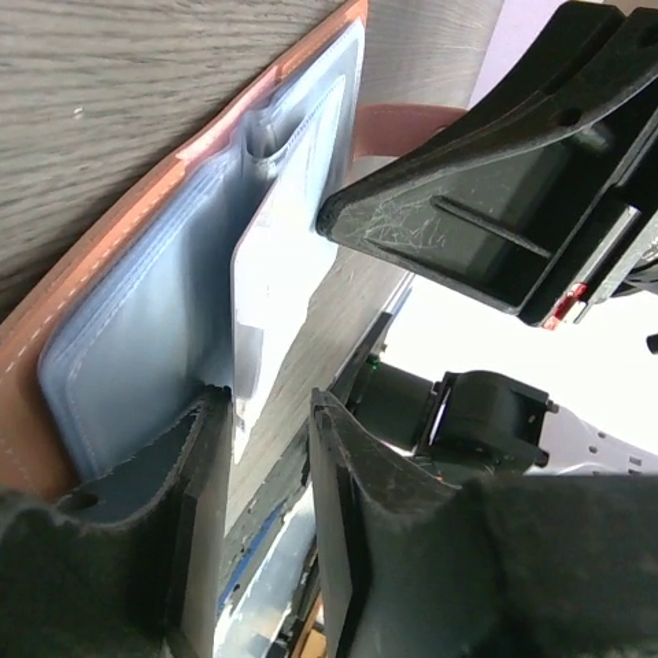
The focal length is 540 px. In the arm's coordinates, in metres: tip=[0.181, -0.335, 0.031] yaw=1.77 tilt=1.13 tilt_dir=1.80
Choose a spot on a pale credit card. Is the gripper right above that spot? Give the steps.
Pale credit card: pixel (278, 273)
Where the gripper would land: (254, 392)
Gap right in the picture ~ 0.023 m
Gap up in the picture ~ 0.023 m
Picture right, in the arm's axes = (cos(yaw), sin(yaw)) = (cos(1.77), sin(1.77)) = (-0.198, 0.980)
Picture up, in the arm's axes = (-sin(yaw), cos(yaw)) = (-0.980, -0.198)
Move = gap right * picture right + gap up * picture up = 0.023 * (-0.198, 0.980) + 0.023 * (-0.980, -0.198) = (-0.027, 0.018) m
Goal = tip + move = (0.181, -0.335) + (-0.027, 0.018) = (0.154, -0.317) m
Distance to move = sqrt((-0.027)**2 + 0.018**2) = 0.032 m
Lined up (within 0.02 m)? 0.032 >= 0.02, so no
